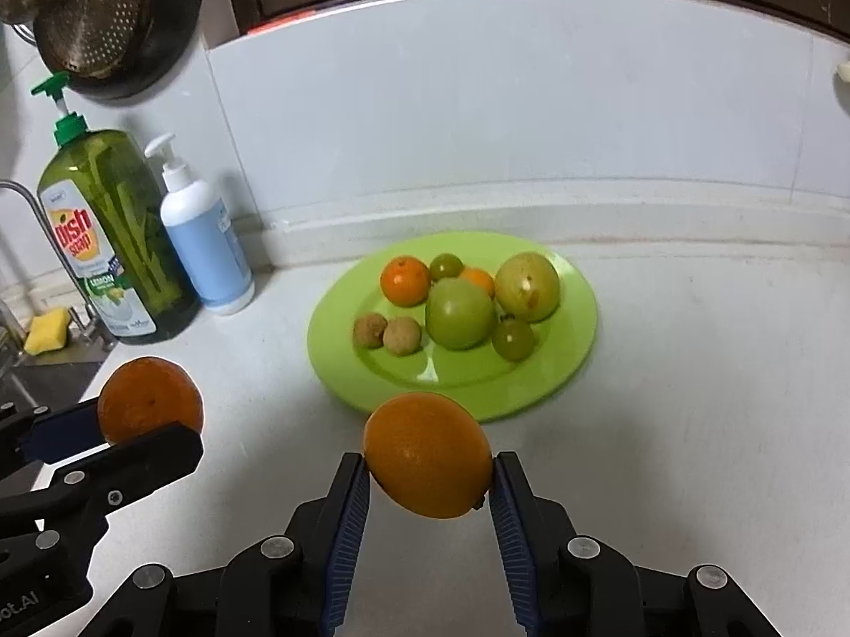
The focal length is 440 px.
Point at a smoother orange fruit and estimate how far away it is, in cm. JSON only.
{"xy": [428, 455], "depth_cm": 10.6}
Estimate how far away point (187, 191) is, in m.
0.331
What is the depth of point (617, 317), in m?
0.327
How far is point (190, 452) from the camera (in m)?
0.127
